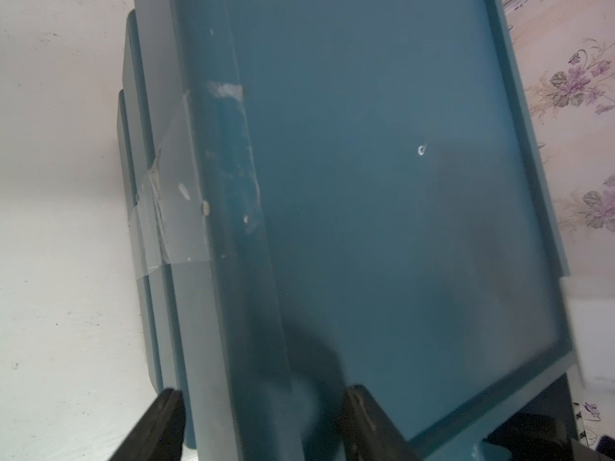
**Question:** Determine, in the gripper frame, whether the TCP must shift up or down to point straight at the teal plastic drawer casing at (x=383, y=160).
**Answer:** up

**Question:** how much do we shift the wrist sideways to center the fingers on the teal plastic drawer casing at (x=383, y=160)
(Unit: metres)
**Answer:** right by 0.048m

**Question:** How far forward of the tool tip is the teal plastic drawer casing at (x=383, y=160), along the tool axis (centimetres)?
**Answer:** 6.5cm

